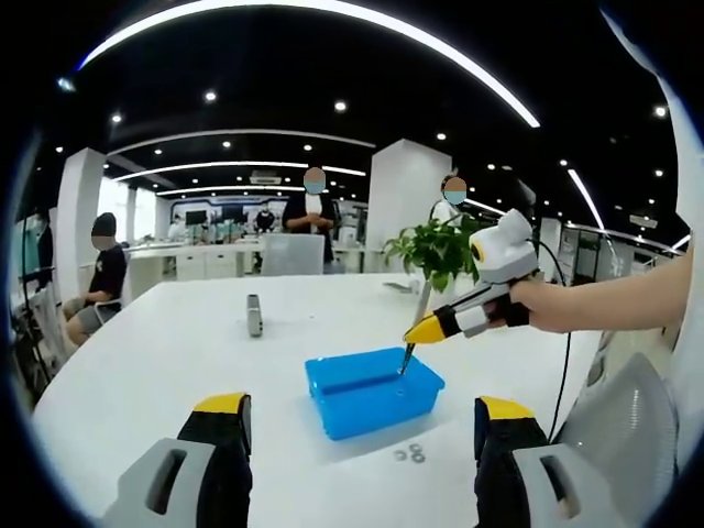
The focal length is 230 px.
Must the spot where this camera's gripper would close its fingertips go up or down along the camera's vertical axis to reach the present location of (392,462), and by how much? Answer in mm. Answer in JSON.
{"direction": "down", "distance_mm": 139}

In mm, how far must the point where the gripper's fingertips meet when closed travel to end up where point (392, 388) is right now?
254

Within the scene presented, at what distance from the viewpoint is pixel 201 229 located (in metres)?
4.193

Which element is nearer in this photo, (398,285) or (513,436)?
(513,436)

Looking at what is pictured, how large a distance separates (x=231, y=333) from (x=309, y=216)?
4.750 ft

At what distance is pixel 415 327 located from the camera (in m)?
0.265

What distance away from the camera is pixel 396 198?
10.327ft

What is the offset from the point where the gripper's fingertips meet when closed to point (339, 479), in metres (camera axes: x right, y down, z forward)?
(-0.031, 0.142, 0.064)

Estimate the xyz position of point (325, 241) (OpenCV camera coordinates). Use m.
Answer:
(-0.319, -0.353, 1.777)

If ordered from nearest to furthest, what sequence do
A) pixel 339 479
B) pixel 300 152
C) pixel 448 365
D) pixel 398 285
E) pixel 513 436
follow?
1. pixel 513 436
2. pixel 339 479
3. pixel 448 365
4. pixel 398 285
5. pixel 300 152

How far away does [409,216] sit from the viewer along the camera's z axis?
314.3 centimetres

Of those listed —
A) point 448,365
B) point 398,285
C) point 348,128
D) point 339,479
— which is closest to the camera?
point 339,479

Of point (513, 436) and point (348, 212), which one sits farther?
point (348, 212)

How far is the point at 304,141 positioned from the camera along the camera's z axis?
11.324 ft

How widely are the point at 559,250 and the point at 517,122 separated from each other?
3.745 meters

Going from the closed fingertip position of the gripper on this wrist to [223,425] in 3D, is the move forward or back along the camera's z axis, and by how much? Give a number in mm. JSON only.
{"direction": "back", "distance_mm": 47}

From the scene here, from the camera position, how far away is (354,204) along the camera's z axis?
4906 millimetres

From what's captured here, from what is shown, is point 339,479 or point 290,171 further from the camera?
point 290,171

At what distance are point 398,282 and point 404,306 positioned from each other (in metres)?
0.391

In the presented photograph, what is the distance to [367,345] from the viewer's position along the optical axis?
0.491 metres

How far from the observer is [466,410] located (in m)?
0.291

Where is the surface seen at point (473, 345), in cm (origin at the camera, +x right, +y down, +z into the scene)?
(26.0, 14.4, 50.7)

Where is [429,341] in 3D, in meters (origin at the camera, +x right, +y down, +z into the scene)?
(0.073, 0.063, 0.254)

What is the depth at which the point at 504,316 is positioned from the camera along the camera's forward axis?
0.768 feet

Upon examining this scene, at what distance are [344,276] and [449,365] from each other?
0.837 m

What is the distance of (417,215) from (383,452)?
327.7cm

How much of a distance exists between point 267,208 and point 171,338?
5045 millimetres
